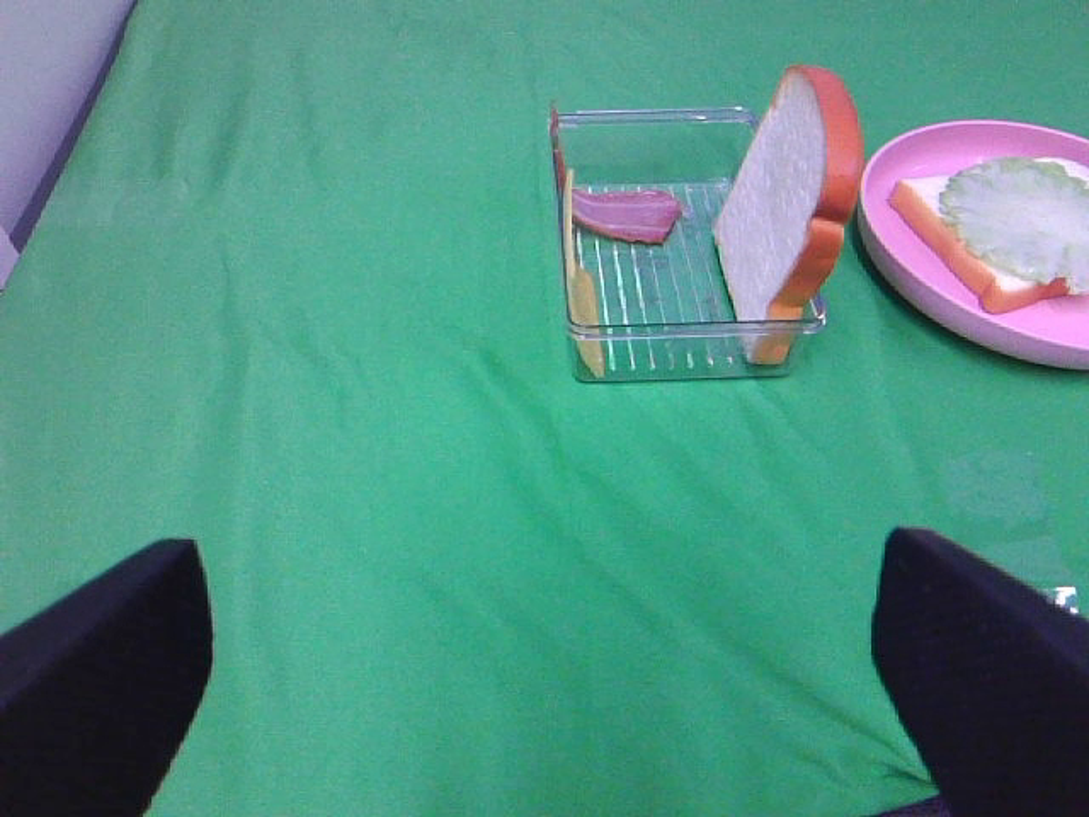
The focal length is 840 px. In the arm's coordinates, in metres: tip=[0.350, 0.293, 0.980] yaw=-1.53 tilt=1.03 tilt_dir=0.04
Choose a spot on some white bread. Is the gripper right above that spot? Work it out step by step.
White bread: at (788, 208)
Spot straight below the gripper: below the image
Offset right in the image: about 0.127 m
Offset up in the image: about 0.274 m
Image right, in the arm's axes = (cos(yaw), sin(yaw)) = (cos(-1.53), sin(-1.53)) = (0.041, -0.999)
Image up, in the arm's axes = (-sin(yaw), cos(yaw)) = (0.999, 0.041)
Move = offset right * image right + offset up * image up = 0.127 * (0.041, -0.999) + 0.274 * (0.999, 0.041) = (0.279, -0.116) m
New position = tip + move = (0.350, 0.293) + (0.279, -0.116) = (0.629, 0.177) m
Length of the move = sqrt(0.279^2 + (-0.116)^2) = 0.302 m
Lined up (within 0.02 m)? 0.302 >= 0.02, so no
